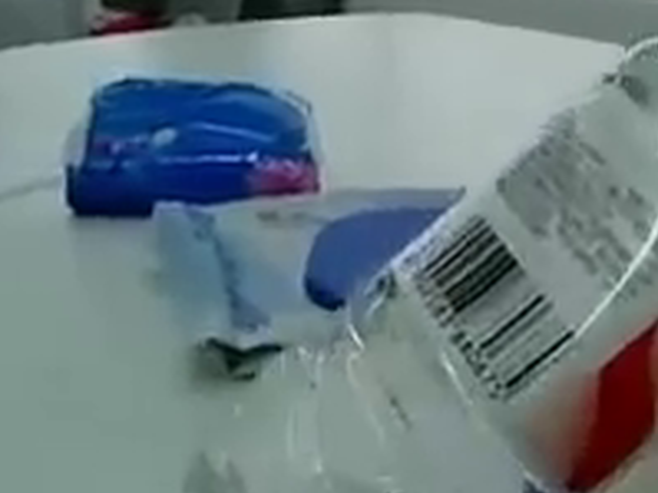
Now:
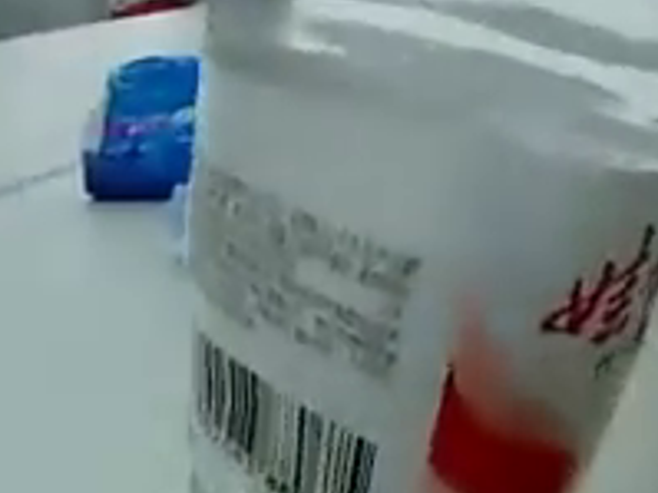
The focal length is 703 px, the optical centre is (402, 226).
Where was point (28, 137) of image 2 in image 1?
[11, 150]
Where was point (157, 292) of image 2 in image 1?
[132, 307]
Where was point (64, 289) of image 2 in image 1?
[47, 298]
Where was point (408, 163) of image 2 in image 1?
moved
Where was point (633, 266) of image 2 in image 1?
moved
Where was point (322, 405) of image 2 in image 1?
moved
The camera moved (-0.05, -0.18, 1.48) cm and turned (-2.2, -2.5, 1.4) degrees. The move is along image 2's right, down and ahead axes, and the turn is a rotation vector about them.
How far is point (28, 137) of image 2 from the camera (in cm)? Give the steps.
Match in image 1: (11, 150)
Lens distortion: too large to triangulate
Depth by eye: about 43.6 cm
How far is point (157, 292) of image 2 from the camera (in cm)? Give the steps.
Match in image 1: (132, 307)
Lens distortion: too large to triangulate
Depth by eye: about 25.3 cm
